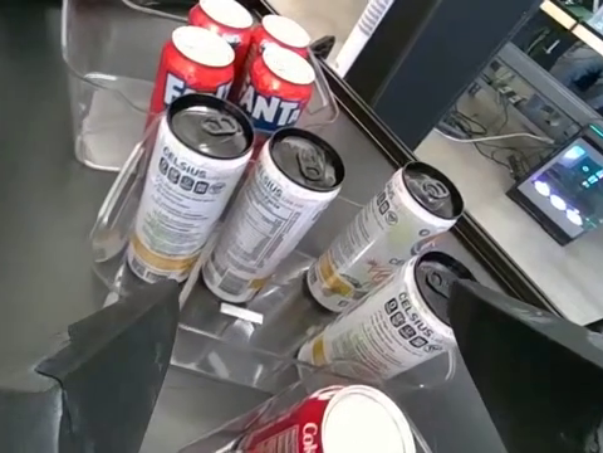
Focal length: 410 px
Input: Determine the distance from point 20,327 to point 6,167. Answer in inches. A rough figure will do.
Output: 6 inches
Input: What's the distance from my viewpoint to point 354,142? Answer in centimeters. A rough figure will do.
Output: 61 centimeters
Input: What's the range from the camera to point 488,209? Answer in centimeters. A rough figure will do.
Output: 252 centimeters
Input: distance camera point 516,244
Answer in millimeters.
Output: 2443 millimeters
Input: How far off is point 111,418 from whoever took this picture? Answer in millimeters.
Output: 70 millimeters
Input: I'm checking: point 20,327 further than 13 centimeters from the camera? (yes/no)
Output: yes
